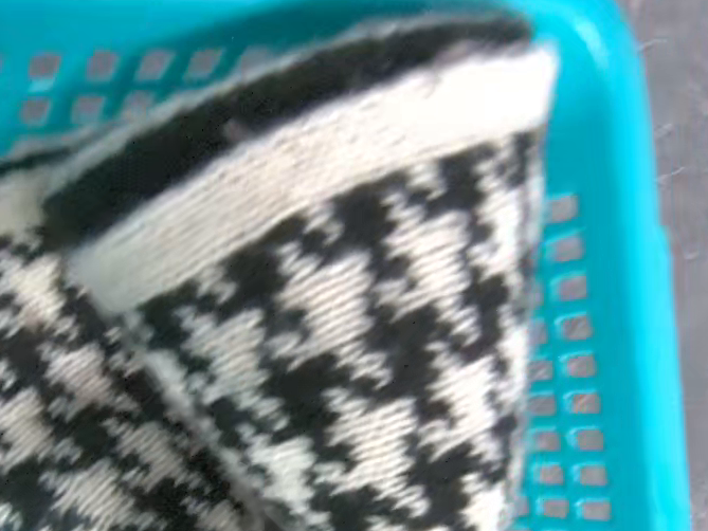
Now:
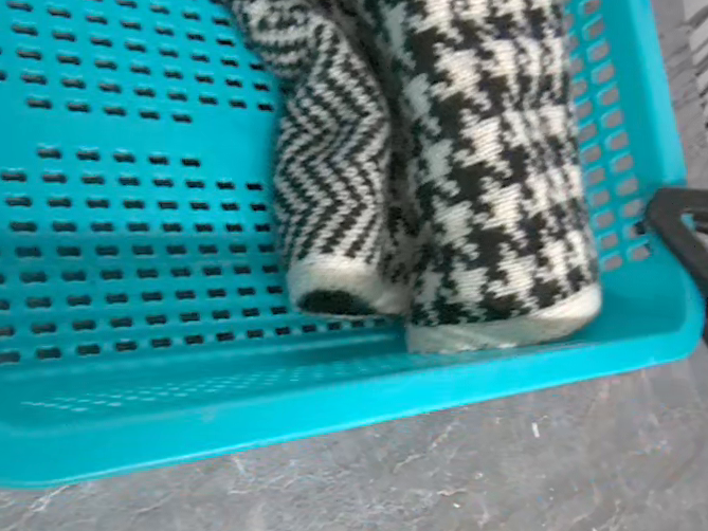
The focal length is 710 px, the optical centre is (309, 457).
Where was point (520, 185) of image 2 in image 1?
moved
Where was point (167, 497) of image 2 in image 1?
out of view
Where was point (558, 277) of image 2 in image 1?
moved
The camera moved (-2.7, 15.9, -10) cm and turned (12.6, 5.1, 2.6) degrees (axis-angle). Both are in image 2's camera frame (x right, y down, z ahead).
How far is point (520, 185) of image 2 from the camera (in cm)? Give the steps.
Match in image 1: it moved, so can't triangulate
Depth ≈ 30.0 cm
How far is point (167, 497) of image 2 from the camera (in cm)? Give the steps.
Match in image 1: out of view, so can't triangulate
Depth ≈ 28.9 cm
